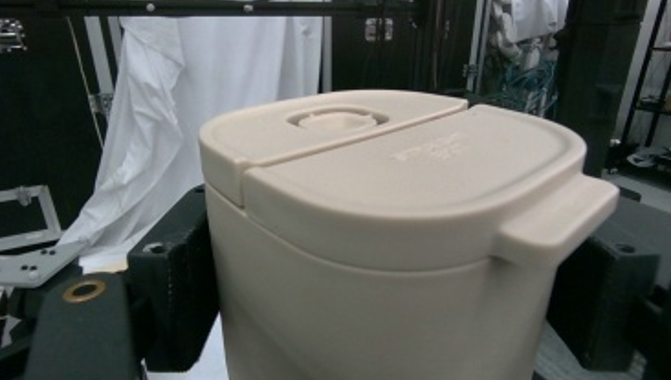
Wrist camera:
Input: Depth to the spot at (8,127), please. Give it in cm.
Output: 148.9
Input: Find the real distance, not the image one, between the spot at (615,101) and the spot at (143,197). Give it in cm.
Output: 241.1
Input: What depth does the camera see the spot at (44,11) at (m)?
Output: 0.913
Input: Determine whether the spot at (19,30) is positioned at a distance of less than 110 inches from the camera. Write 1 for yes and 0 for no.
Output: 1
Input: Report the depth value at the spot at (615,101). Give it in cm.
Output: 212.4
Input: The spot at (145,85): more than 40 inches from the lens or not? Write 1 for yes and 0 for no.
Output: 1
